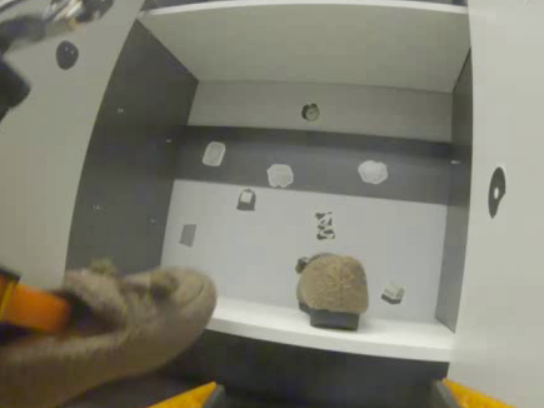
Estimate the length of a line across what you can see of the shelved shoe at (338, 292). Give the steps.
True size ≈ 8.0 cm
Edge pixels: (297, 292), (368, 292)
Size in pixels = 368 − 297 = 71 px
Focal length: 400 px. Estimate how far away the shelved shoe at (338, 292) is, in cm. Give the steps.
Distance = focal length × true size / size in pixels = 400 × 8.0 / 71 = 45.1 cm
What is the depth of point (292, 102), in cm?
70.8
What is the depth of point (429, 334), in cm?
46.4
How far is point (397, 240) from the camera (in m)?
0.661
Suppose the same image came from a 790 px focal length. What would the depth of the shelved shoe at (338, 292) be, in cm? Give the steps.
Distance = focal length × true size / size in pixels = 790 × 8.0 / 71 = 89.0 cm
